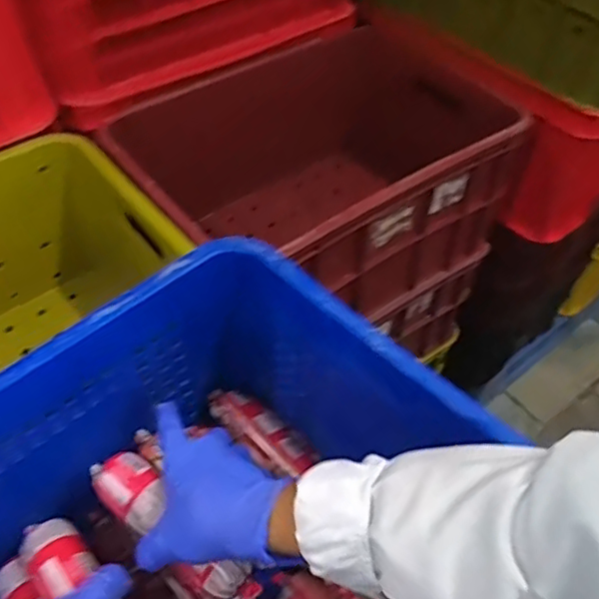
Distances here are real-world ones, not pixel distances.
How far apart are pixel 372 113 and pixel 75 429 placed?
773 millimetres

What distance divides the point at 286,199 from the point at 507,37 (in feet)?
1.394

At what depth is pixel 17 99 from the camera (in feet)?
2.469

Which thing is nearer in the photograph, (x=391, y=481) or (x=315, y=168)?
(x=391, y=481)

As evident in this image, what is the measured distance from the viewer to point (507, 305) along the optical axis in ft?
4.408

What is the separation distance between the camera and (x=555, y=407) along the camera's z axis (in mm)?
1647

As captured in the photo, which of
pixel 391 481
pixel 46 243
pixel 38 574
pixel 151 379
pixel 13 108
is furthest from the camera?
pixel 46 243

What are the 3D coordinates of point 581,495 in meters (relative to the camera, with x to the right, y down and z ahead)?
(0.122, 0.085, 0.265)

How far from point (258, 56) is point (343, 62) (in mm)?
146

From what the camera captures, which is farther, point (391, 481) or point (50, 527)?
point (50, 527)

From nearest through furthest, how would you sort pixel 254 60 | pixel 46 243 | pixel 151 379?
pixel 151 379, pixel 46 243, pixel 254 60

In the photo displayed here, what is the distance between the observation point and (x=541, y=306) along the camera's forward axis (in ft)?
4.471

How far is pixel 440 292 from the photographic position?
1.024 meters

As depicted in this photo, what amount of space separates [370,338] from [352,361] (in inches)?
1.56

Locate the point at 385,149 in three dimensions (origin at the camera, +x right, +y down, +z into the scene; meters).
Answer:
(0.154, -0.268, 1.096)

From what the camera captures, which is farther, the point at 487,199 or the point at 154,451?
the point at 487,199

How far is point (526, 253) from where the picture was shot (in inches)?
48.67

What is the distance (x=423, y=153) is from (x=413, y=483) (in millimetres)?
830

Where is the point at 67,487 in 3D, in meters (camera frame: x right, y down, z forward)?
(-0.201, 0.163, 0.533)

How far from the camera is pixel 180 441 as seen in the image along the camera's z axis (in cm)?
46.9

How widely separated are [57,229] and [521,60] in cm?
71.5

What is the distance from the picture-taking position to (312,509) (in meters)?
0.342

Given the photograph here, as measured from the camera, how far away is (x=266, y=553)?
363mm
